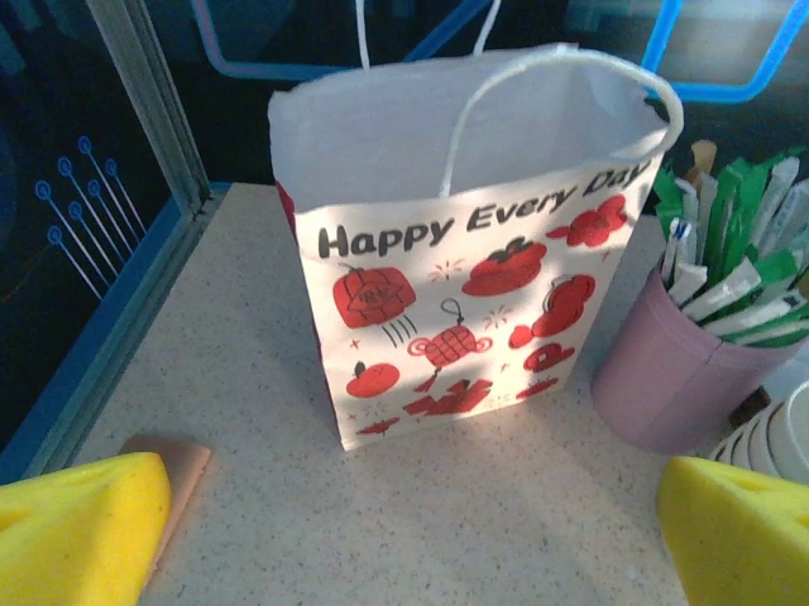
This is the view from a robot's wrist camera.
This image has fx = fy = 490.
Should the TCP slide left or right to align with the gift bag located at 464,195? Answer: For the gift bag located at 464,195, it's right.
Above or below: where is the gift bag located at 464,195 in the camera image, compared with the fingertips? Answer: The gift bag located at 464,195 appears above the fingertips in the camera image.
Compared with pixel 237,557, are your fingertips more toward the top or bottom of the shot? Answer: The fingertips are closer to the top edge than pixel 237,557.
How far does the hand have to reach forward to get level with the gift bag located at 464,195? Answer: Estimated 16.0 cm.
